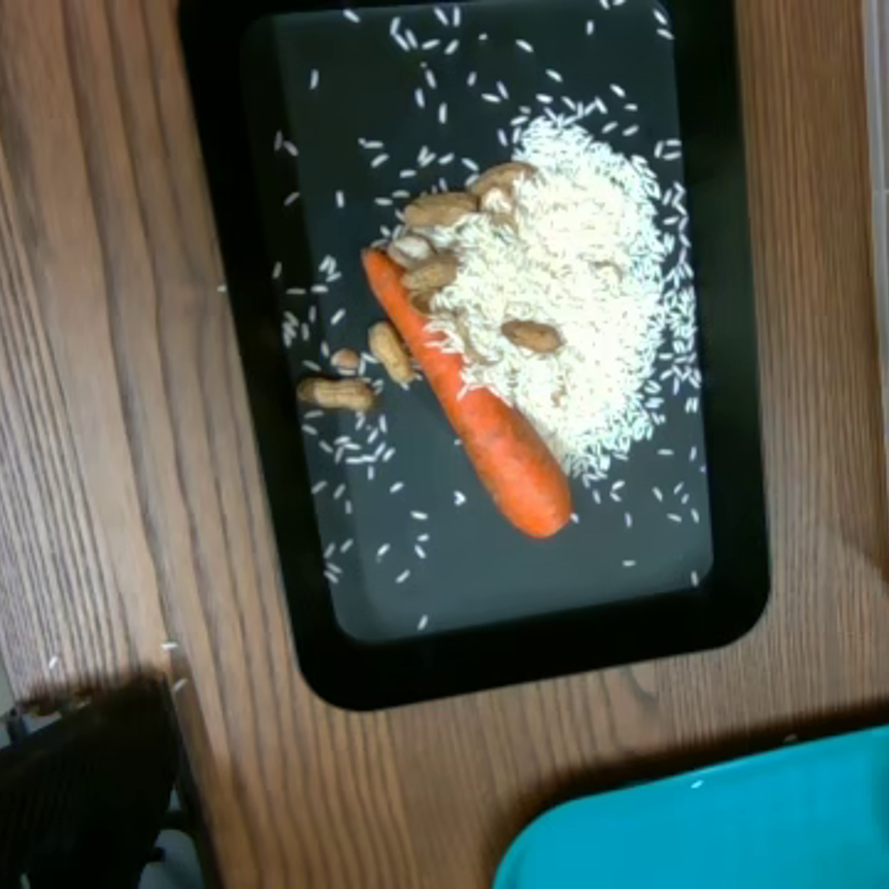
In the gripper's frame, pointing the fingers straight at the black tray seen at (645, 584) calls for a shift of 1.5 inches right and 5.4 inches down.
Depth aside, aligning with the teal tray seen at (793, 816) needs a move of 4.5 inches right and 10.3 inches down.
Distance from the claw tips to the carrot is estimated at 8.6 inches.
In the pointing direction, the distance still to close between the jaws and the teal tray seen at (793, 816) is 7.9 inches.
